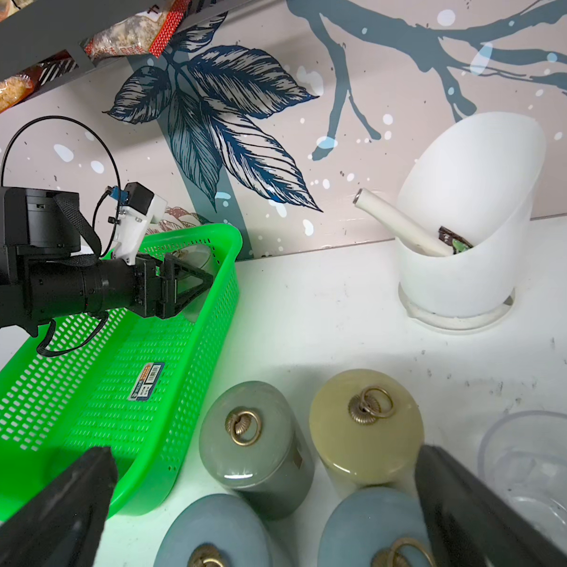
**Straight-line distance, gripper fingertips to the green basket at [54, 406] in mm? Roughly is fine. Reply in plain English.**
Around 438 mm, I'd say.

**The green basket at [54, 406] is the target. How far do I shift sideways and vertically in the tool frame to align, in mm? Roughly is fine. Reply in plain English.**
The in-plane displacement from the gripper axis to the green basket at [54, 406] amounts to 277 mm to the left and 238 mm down.

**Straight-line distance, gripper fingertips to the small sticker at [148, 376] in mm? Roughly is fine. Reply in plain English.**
Around 385 mm, I'd say.

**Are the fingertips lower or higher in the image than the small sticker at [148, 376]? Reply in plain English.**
In the image, the fingertips appear lower than the small sticker at [148, 376].

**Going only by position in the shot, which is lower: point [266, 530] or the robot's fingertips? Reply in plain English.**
In the shot, point [266, 530] appears lower than the robot's fingertips.

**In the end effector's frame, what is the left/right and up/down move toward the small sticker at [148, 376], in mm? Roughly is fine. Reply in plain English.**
Go 159 mm to the left and 219 mm down.

